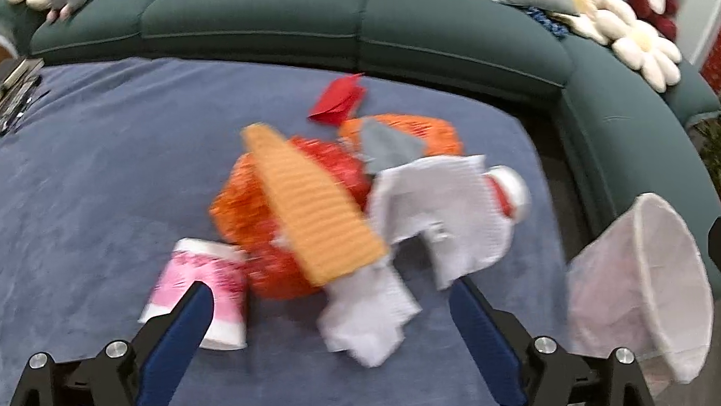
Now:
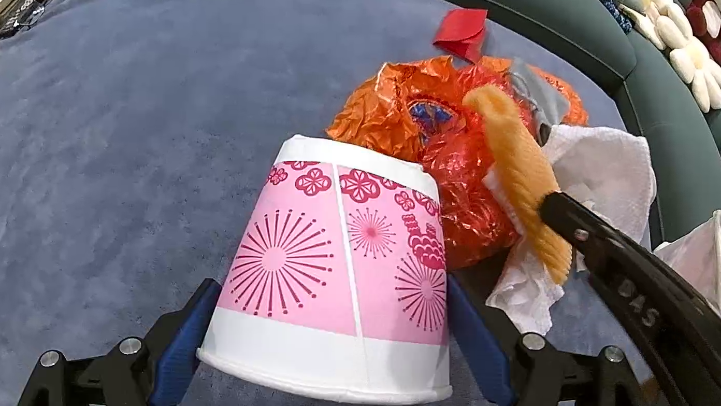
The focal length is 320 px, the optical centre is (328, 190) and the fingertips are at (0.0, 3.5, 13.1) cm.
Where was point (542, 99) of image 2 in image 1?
[390, 146]
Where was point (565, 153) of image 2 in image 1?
[388, 190]
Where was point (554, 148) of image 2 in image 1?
[377, 189]
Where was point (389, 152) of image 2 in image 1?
[244, 220]
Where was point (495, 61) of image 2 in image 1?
[353, 123]
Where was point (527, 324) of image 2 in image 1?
[358, 342]
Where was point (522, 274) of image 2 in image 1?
[341, 299]
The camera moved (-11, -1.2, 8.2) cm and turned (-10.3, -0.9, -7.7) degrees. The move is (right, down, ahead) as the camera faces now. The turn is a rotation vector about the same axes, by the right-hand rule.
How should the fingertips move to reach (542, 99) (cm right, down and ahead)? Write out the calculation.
Match in image 1: (390, 146)
Lens distortion: too large to triangulate
Depth by eye ≈ 23.1 cm
Right of the camera ≈ 19.1 cm
Down from the camera ≈ -8.1 cm
Offset = (right, down, depth) − fingertips = (19.1, -8.1, 23.1) − (0.0, 3.5, 13.1) = (19.1, -11.6, 10.0) cm
Between the fingers? no
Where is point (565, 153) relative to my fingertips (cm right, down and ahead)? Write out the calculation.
Match in image 1: (388, 190)
Lens distortion: too large to triangulate
Depth by eye ≈ 18.0 cm
Right of the camera ≈ 16.8 cm
Down from the camera ≈ -2.6 cm
Offset = (right, down, depth) − fingertips = (16.8, -2.6, 18.0) − (0.0, 3.5, 13.1) = (16.8, -6.1, 4.9) cm
Between the fingers? no
